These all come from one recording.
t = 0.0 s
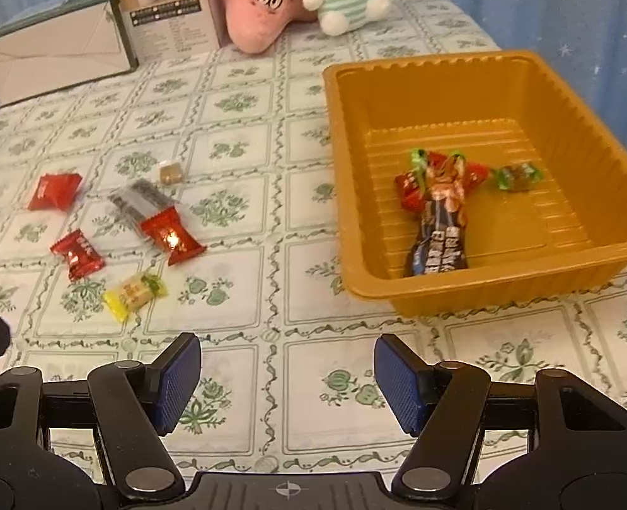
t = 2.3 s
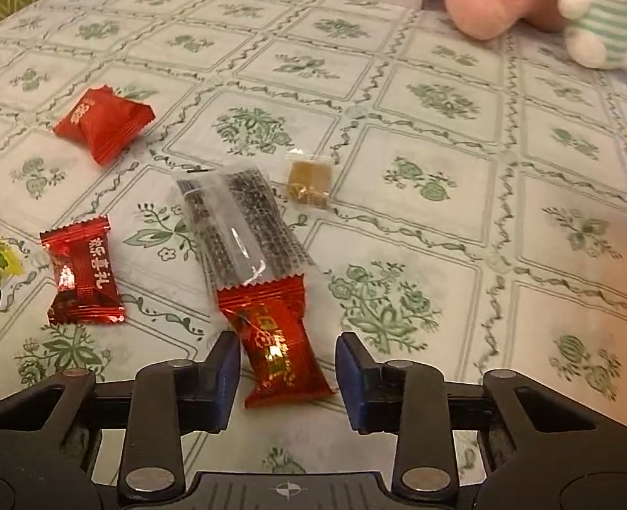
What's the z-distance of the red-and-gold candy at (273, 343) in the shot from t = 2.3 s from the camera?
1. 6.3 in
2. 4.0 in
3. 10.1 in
1
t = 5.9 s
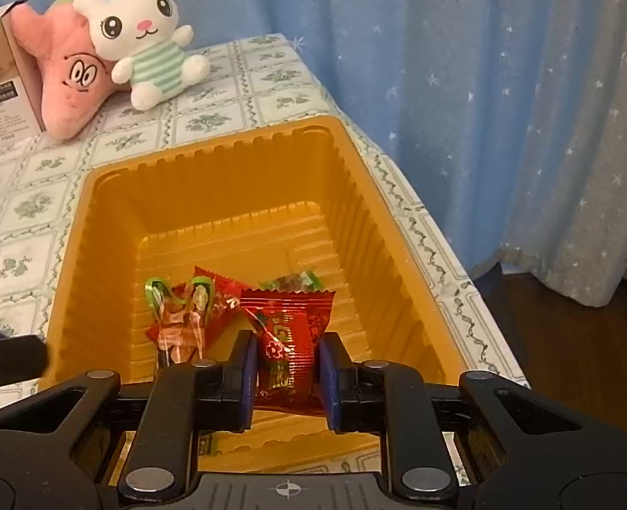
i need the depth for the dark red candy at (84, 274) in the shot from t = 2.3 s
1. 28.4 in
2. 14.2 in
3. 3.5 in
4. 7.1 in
4
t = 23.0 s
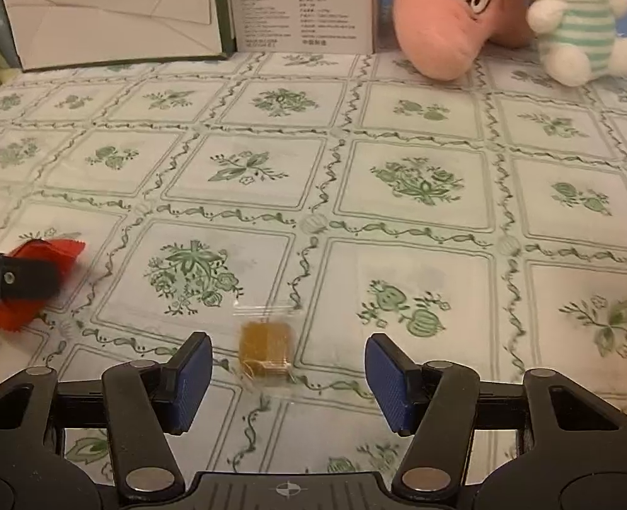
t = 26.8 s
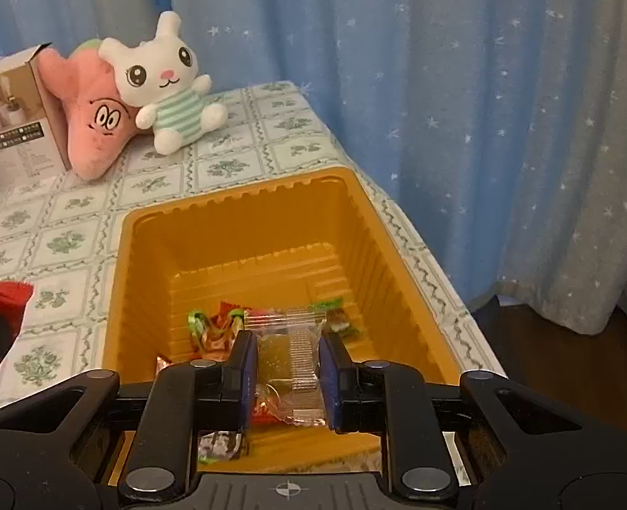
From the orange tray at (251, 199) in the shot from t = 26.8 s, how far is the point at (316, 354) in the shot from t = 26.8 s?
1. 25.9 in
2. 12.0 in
2
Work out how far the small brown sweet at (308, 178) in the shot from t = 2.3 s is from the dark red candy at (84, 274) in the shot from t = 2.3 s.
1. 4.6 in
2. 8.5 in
1
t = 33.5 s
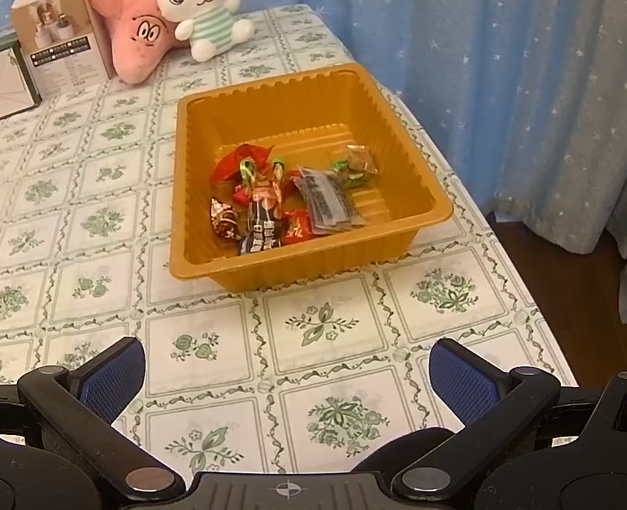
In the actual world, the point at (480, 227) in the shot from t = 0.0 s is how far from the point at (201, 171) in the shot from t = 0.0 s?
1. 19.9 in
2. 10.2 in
2
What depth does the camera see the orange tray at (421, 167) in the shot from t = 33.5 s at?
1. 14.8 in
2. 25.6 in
1
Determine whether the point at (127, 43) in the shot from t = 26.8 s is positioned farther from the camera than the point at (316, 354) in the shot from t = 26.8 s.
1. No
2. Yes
2
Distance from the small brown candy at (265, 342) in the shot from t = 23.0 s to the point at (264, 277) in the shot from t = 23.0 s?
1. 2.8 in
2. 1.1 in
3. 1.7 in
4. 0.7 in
3
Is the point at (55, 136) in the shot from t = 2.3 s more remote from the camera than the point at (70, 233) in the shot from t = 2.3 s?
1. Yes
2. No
1
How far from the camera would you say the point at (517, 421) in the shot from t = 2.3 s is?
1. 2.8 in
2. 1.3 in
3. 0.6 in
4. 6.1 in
1
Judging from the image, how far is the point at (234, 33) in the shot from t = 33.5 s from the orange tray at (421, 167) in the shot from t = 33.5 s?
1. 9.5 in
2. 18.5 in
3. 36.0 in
2
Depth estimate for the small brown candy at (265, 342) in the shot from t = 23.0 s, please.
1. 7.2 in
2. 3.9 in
1
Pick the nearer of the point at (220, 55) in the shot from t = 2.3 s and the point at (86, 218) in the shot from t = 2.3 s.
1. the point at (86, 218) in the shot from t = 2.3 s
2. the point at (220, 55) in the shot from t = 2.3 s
1
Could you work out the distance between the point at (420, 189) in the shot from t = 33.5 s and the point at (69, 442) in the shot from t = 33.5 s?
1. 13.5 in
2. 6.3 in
1
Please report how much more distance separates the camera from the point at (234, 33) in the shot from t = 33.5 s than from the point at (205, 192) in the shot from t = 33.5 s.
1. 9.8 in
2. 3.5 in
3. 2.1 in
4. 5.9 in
1
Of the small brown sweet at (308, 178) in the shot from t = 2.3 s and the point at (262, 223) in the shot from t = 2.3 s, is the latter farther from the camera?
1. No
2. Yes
1
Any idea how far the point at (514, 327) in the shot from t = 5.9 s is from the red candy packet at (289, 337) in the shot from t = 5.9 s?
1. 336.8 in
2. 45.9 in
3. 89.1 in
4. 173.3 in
2
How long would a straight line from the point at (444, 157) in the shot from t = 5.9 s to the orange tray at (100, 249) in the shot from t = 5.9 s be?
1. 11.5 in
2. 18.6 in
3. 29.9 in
3
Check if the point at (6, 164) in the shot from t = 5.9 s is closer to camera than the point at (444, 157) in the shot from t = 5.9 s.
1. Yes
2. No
1
